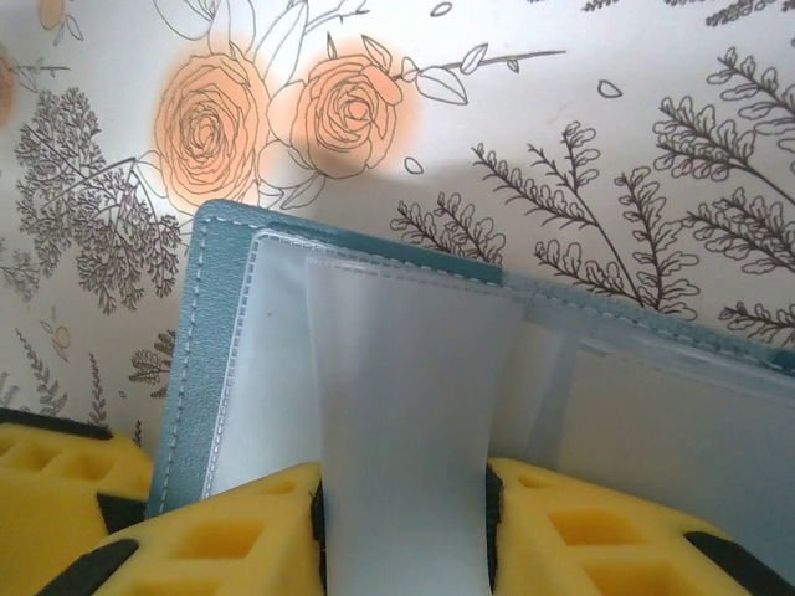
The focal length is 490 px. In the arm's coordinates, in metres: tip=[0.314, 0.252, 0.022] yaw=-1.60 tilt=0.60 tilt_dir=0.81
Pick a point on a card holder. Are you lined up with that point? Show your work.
Card holder: at (666, 410)
Going straight down, the gripper lands at: (407, 482)
Error right in the picture ≈ 0.045 m
Error up in the picture ≈ 0.016 m
Picture right, in the arm's axes = (cos(yaw), sin(yaw)) = (cos(-1.60), sin(-1.60)) = (-0.029, -1.000)
Picture up, in the arm's axes = (-sin(yaw), cos(yaw)) = (1.000, -0.029)
Move = error right × picture right + error up × picture up = 0.045 × (-0.029, -1.000) + 0.016 × (1.000, -0.029) = (0.015, -0.045) m
Target = tip + move = (0.314, 0.252) + (0.015, -0.045) = (0.329, 0.207) m
Length of the move = √(0.015² + (-0.045)²) = 0.047 m
Lined up (within 0.02 m)? 0.047 ≥ 0.02, so no
